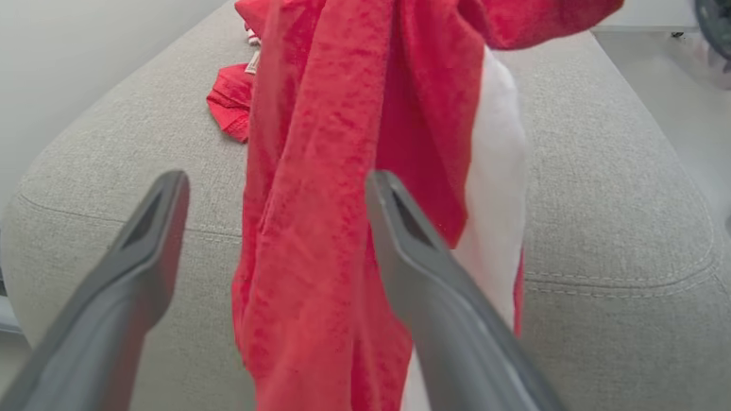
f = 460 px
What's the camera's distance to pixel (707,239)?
around 30.0 centimetres

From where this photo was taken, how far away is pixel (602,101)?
around 38.6 centimetres

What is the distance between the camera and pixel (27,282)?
around 33.6 centimetres

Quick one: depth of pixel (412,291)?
around 8.4 centimetres

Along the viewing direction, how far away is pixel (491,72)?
around 13.6 centimetres

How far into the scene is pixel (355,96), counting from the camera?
around 13.8 centimetres

